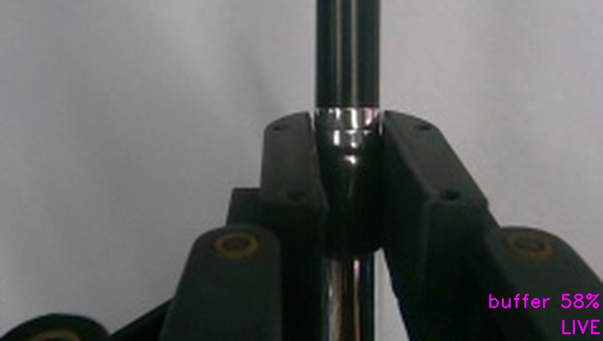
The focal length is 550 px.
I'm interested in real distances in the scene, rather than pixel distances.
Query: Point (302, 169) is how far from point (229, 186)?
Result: 3.7 inches
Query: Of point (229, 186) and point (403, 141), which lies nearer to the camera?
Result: Point (403, 141)
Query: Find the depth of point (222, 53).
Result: 6.9 inches
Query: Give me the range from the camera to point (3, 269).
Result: 7.0 inches
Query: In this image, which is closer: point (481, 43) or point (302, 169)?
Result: Point (302, 169)
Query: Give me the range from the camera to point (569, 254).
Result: 2.8 inches
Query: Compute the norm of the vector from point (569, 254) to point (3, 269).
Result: 6.7 inches
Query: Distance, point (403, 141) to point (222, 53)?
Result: 4.0 inches
